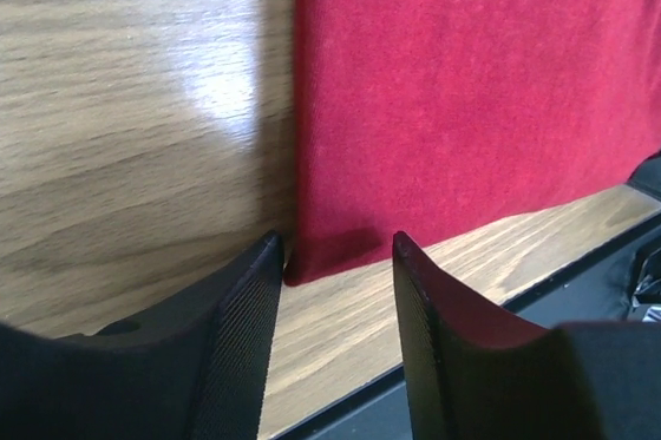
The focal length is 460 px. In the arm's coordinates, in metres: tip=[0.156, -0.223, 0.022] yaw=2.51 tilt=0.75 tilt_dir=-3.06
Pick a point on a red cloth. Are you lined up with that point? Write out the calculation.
Red cloth: pixel (490, 41)
Where the gripper would land if lowered vertically: (326, 235)
Gap right in the picture ≈ 0.071 m
Gap up in the picture ≈ 0.057 m
Picture right, in the arm's axes = (cos(yaw), sin(yaw)) = (cos(2.51), sin(2.51)) = (-0.807, 0.590)
Picture up, in the arm's axes = (-sin(yaw), cos(yaw)) = (-0.590, -0.807)
Move = gap right × picture right + gap up × picture up = 0.071 × (-0.807, 0.590) + 0.057 × (-0.590, -0.807) = (-0.091, -0.004) m
Target = tip + move = (0.156, -0.223) + (-0.091, -0.004) = (0.065, -0.227) m
Length of the move = √((-0.091)² + (-0.004)²) = 0.091 m
Lined up (within 0.02 m)? 0.091 ≥ 0.02, so no
